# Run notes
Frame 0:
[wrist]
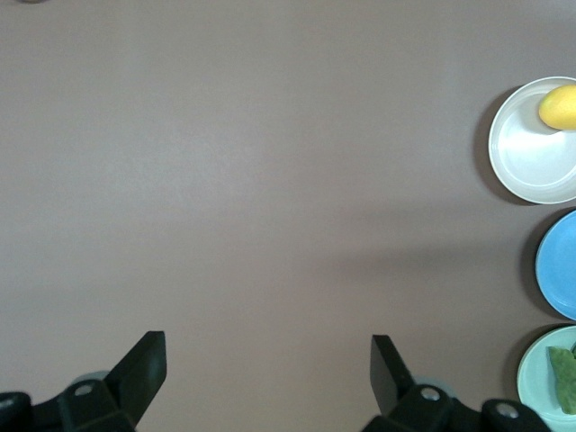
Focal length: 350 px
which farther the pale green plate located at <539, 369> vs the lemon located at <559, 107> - The pale green plate.
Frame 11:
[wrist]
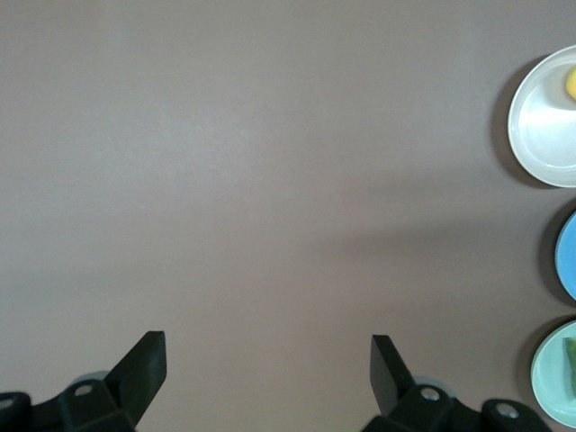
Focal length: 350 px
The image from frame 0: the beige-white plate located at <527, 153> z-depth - 562 millimetres.
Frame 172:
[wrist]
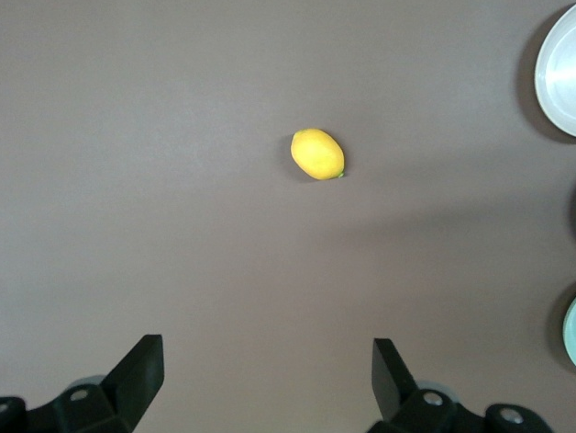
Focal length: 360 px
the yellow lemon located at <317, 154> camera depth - 503 millimetres.
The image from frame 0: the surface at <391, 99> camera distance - 567 millimetres.
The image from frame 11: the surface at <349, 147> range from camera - 532 millimetres.
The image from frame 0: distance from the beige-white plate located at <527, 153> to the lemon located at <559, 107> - 80 millimetres.
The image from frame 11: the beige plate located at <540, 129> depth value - 510 millimetres.
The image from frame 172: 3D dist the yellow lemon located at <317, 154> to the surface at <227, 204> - 172 millimetres.
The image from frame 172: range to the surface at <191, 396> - 648 millimetres.
